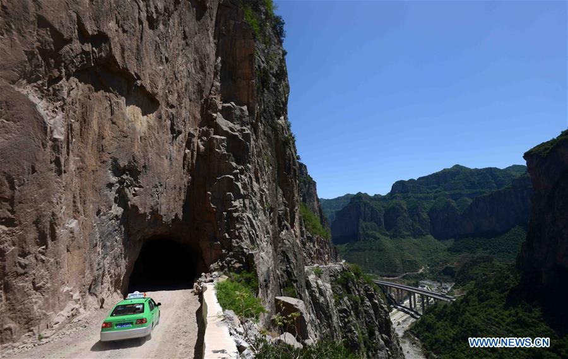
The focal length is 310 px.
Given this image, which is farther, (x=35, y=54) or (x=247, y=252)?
(x=247, y=252)

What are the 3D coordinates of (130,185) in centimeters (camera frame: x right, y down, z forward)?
(-747, 28, 1525)

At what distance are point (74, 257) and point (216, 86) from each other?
16.0m

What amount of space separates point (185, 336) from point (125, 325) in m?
2.10

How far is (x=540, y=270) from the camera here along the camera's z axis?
6525 centimetres

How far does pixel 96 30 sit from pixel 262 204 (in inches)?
604

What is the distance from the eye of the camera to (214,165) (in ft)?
69.6

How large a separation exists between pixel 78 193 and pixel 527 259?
281 feet

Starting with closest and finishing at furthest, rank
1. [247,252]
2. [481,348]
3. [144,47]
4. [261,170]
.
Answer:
[144,47] < [247,252] < [261,170] < [481,348]

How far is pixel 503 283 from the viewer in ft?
228

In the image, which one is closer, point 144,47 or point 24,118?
point 24,118

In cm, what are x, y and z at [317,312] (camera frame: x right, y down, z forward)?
(364, 1436, 3381)

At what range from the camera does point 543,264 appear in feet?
214

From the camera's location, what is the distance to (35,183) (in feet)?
31.0

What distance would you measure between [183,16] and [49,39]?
11.9 metres

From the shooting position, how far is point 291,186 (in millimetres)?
36219

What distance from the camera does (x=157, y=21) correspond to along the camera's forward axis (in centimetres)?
1761

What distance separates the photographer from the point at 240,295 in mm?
14516

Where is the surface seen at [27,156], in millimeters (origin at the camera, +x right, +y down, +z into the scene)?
(-7568, -689, 9250)

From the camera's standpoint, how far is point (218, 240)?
777 inches

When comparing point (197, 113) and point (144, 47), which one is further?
point (197, 113)

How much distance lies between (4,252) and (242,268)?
40.2 ft

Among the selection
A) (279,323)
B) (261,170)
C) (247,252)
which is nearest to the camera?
(279,323)
